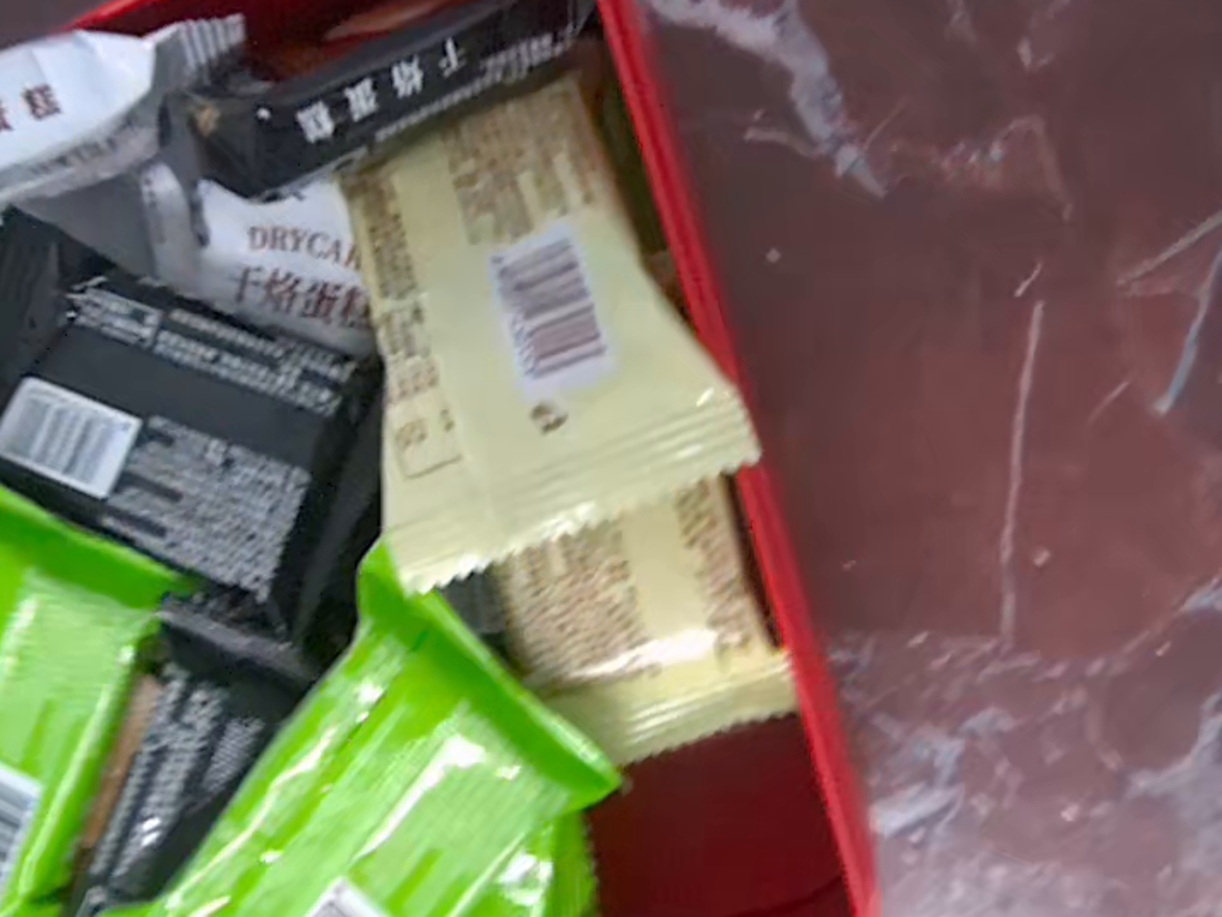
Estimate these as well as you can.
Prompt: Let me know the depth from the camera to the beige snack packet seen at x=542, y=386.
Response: Roughly 17 centimetres.

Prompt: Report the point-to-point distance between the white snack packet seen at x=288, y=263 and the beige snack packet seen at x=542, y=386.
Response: About 7 centimetres apart.

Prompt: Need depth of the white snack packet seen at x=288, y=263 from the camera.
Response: Close to 22 centimetres.

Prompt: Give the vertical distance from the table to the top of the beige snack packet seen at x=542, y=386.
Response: It reaches 7 centimetres.

